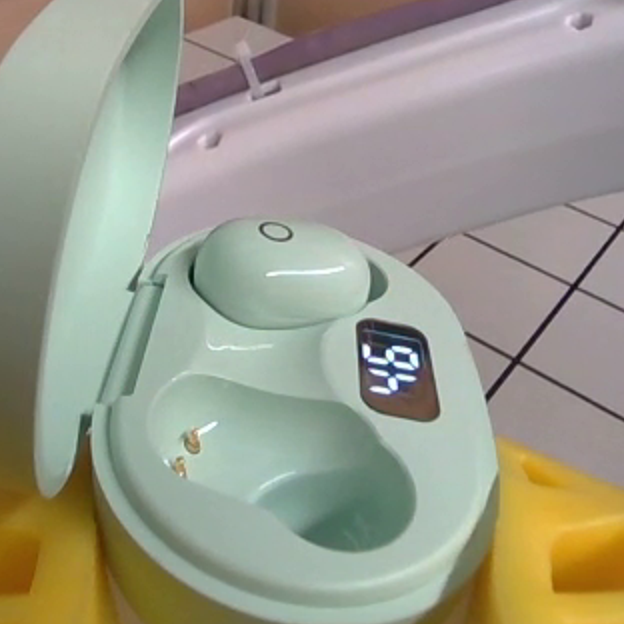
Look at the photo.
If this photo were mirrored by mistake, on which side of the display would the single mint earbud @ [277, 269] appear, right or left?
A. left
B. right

B

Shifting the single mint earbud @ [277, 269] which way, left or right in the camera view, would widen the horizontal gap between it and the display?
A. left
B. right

A

